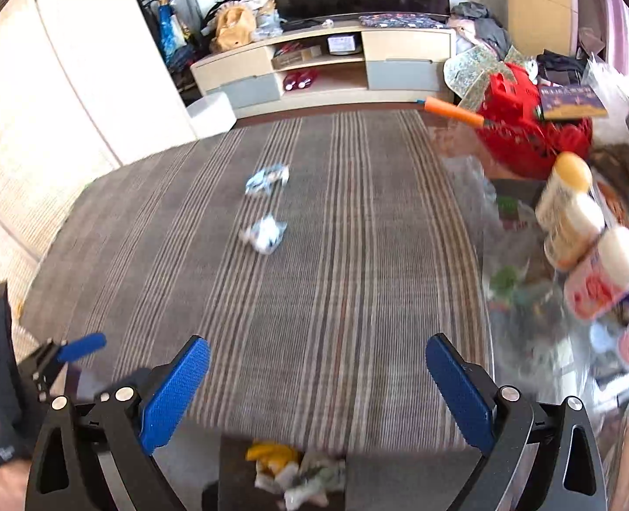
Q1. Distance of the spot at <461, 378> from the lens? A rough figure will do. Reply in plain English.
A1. Looks like 73 mm.

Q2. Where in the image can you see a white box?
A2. <210, 112>

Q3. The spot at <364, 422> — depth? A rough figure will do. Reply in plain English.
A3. Estimated at 186 mm.

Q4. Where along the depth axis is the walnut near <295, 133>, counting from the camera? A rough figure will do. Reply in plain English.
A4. I can't spot any walnut.

